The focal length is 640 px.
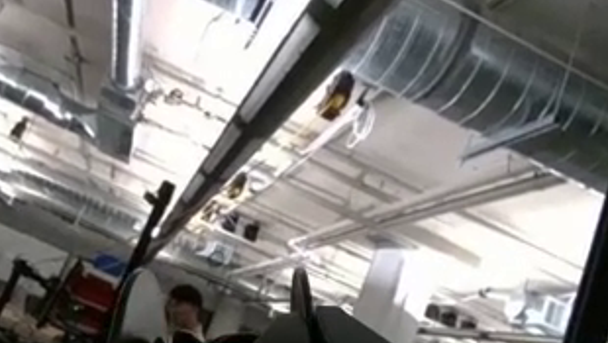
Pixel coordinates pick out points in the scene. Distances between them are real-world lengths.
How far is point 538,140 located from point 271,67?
4.074 feet

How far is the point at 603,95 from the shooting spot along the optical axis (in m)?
2.879

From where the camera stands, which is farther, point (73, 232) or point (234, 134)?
point (73, 232)

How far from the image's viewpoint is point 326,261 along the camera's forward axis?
6.109 m

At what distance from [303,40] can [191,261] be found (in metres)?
4.013

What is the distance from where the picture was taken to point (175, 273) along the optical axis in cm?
577.3

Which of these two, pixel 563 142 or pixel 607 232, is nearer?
pixel 607 232

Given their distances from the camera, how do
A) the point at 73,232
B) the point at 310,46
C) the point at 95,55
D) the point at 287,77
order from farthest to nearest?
the point at 73,232 > the point at 95,55 > the point at 287,77 > the point at 310,46

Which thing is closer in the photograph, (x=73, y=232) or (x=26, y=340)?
(x=26, y=340)

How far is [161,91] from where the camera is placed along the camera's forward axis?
4738mm

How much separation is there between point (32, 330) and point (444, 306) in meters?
3.887

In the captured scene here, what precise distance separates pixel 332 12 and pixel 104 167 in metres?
4.199

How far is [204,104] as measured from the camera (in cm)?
470.3

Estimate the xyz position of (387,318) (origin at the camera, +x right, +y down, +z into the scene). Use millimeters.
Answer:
(730, 1312, 5649)

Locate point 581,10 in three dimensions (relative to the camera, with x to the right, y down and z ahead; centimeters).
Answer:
(111.8, -64.7, 274.2)

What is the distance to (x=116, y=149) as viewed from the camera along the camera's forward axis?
18.515 ft

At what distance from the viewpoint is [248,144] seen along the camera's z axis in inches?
130.65

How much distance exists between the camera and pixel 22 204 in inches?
213.58

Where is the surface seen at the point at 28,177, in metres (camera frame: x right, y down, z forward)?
(-2.458, 0.048, 5.472)

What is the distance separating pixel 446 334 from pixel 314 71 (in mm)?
4235

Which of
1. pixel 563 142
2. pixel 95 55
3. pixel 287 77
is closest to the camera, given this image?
pixel 287 77

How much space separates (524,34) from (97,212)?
399.8 centimetres

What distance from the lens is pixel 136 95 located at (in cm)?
474.8
